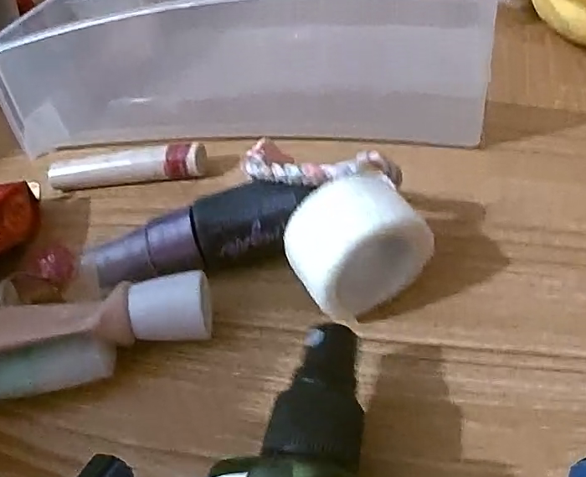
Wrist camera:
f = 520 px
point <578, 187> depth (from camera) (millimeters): 188
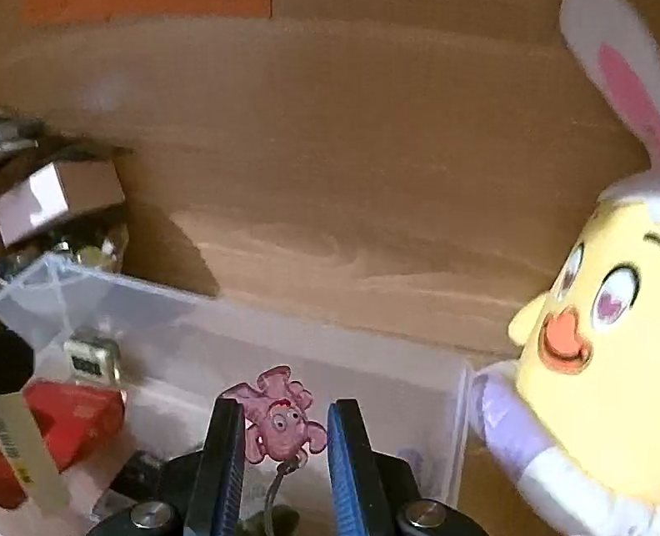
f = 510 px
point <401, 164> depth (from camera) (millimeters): 310
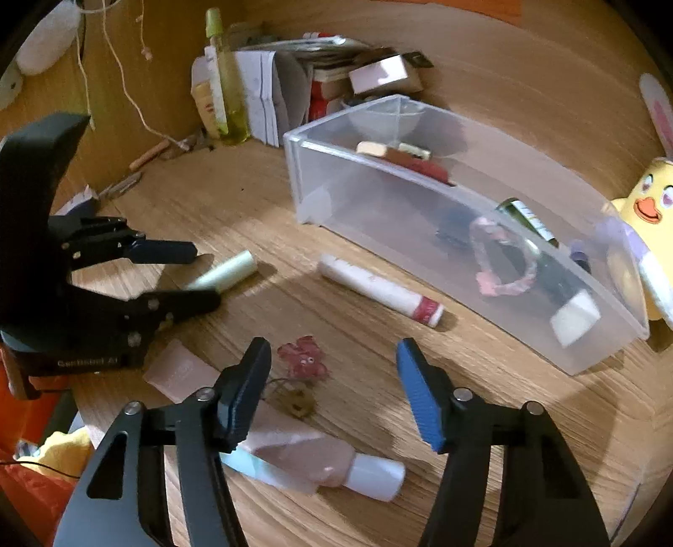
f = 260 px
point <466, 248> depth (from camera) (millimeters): 124
